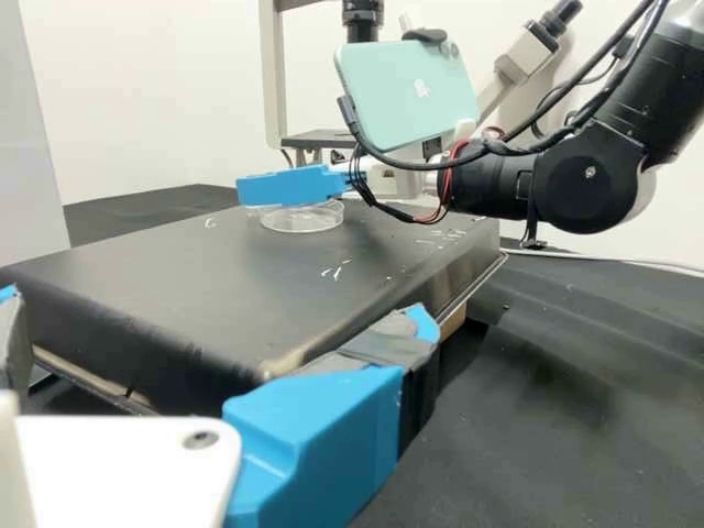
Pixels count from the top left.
the spot at 483,444 depth (cm): 33.0
the spot at 546,318 depth estimate (cm): 49.9
the spot at 619,305 / the spot at 483,444 distance (cm): 28.7
Euclidean the spot at 546,318–the spot at 532,290 (cm): 6.9
the spot at 447,279 z distance from camera (cm): 35.6
the spot at 447,279 to the spot at 516,251 straight line (cm): 36.1
